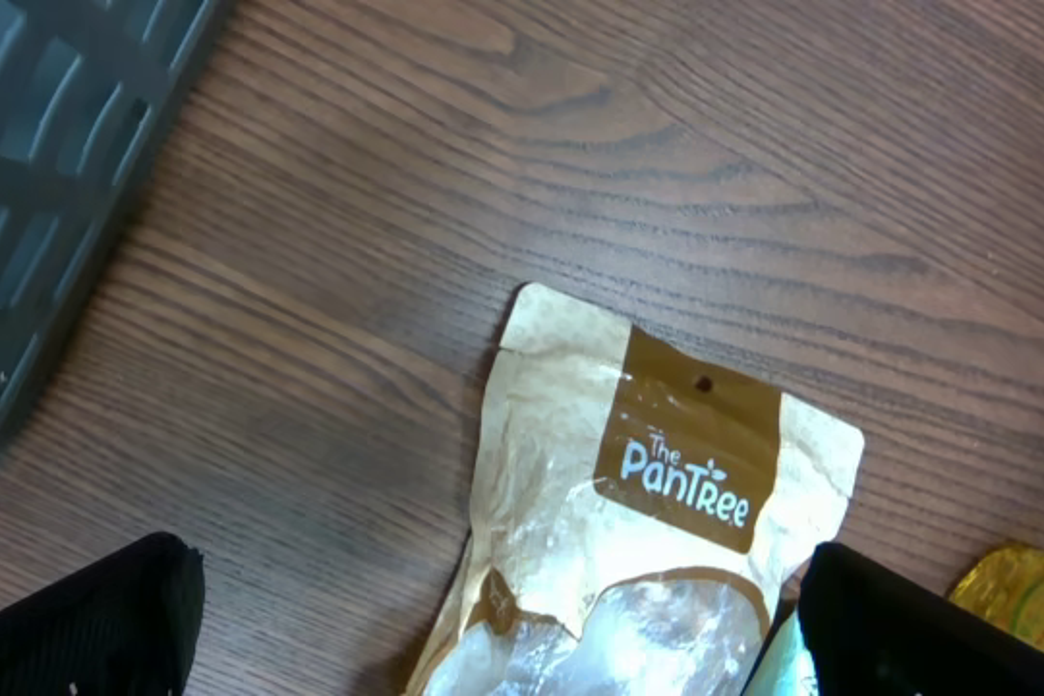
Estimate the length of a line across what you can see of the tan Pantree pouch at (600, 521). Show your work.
Real span ≈ 12.3 cm
Edge pixels: (475, 489), (791, 572)
Span in pixels = √((791 - 475)² + (572 - 489)²) = 327 px
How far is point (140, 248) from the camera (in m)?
0.222
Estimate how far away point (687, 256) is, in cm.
24.1
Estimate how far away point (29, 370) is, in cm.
20.7
